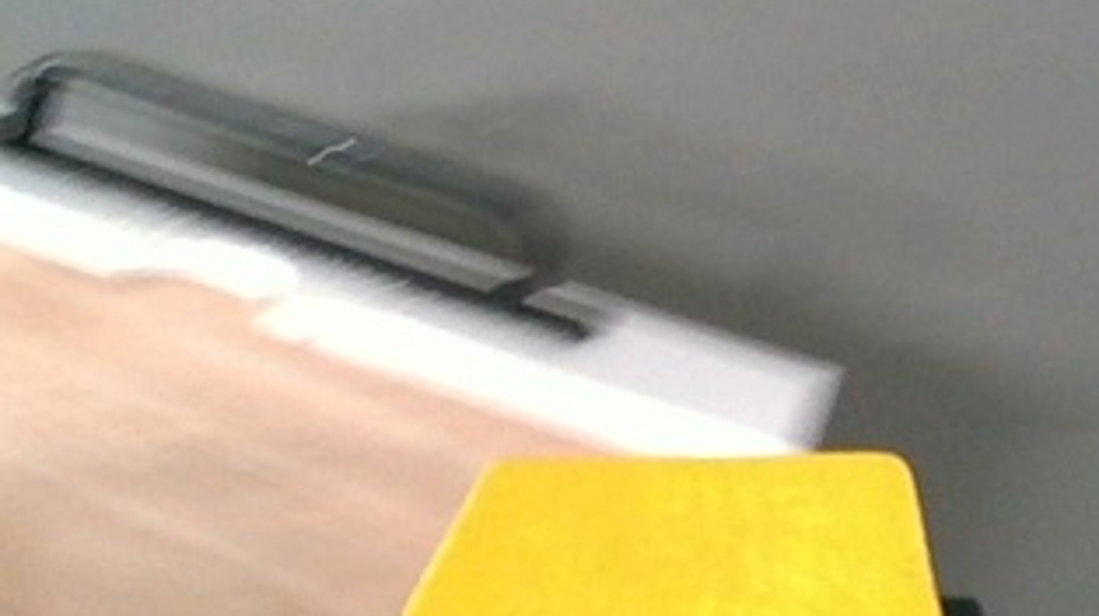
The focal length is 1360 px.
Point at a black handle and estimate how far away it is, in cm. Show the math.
Position in the image: (292, 169)
Edges: (11, 87), (564, 255)
Span in the image = sqrt((564 - 11)^2 + (255 - 87)^2) = 578 px
Real span: about 19.5 cm
Depth = focal length * real span / span in the image = 1360 * 19.5 / 578 = 45.9 cm
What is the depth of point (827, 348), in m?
0.51
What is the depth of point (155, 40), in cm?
52.0
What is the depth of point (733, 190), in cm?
50.2
